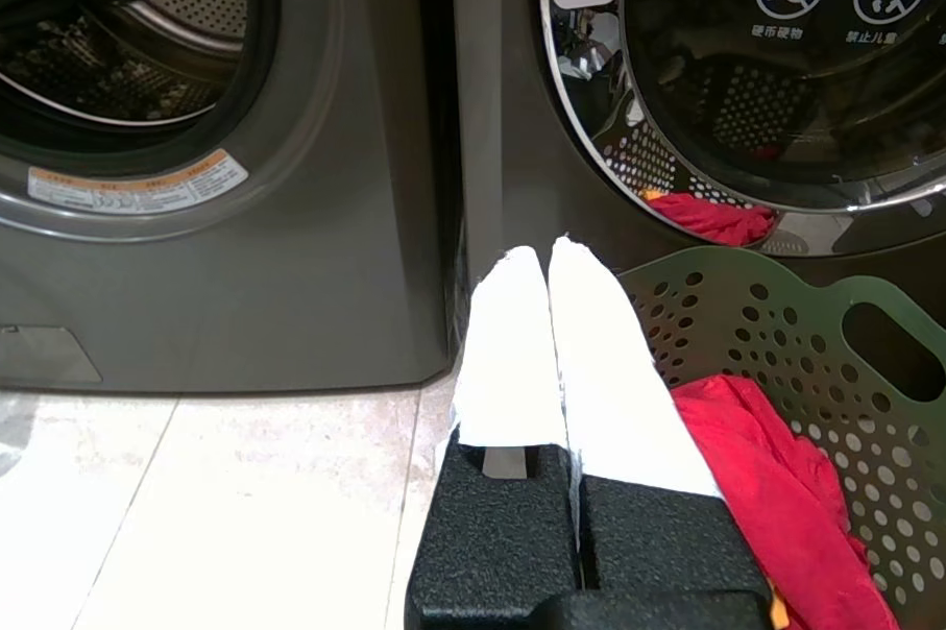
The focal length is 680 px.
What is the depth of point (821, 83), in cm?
57.8
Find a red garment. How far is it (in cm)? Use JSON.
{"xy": [730, 224], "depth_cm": 66.4}
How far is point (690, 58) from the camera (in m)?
0.561
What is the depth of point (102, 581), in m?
0.734
